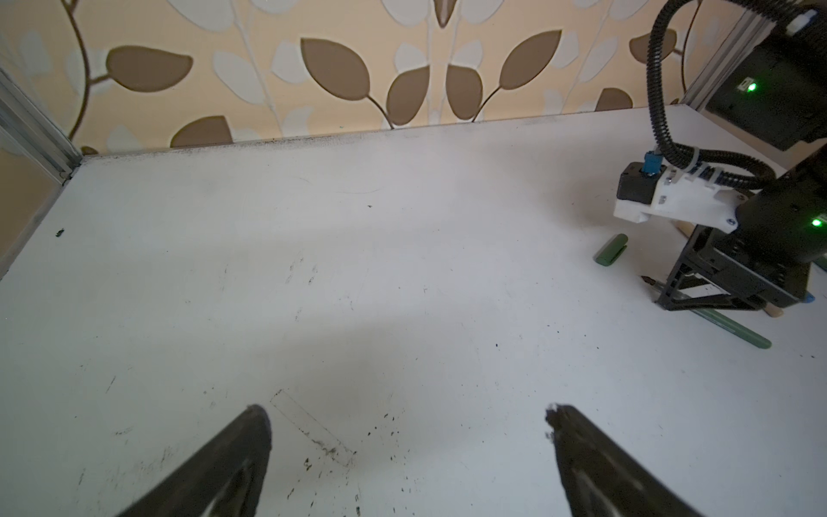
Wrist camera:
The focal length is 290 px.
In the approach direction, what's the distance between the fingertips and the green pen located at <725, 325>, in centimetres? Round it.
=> About 18 cm along the axis.
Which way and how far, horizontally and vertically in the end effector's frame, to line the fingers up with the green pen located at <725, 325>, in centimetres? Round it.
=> It's 34 cm right and 11 cm down in the gripper's frame.
